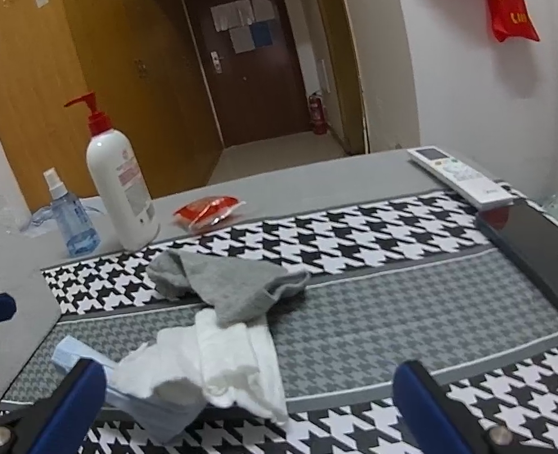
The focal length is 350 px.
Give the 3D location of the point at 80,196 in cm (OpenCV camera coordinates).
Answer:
(-92.9, -16.5, 143.6)

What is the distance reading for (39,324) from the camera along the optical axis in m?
0.27

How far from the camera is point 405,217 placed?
1.121 feet

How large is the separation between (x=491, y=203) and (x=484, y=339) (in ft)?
0.57

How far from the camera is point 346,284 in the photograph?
0.27m

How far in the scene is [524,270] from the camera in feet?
0.74

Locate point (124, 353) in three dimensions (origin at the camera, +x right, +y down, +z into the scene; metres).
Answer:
(-0.123, 0.099, 0.241)

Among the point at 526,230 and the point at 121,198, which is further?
the point at 121,198

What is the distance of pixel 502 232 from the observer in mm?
263

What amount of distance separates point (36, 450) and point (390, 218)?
1.125ft

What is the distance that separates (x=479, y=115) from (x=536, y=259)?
1.24 m

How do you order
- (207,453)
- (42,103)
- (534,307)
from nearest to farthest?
(207,453), (534,307), (42,103)

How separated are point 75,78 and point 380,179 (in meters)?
1.37

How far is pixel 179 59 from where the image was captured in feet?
8.89

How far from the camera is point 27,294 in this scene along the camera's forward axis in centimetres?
26.0

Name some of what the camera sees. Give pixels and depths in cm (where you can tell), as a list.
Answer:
- mask [147,406]
- white pump bottle [122,195]: 36.5 cm
- remote [459,176]: 36.1 cm
- dark phone [552,263]
- red packet [206,209]: 39.2 cm
- small blue spray bottle [71,223]: 41.0 cm

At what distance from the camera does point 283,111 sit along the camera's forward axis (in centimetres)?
375.6

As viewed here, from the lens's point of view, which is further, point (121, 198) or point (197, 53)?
point (197, 53)
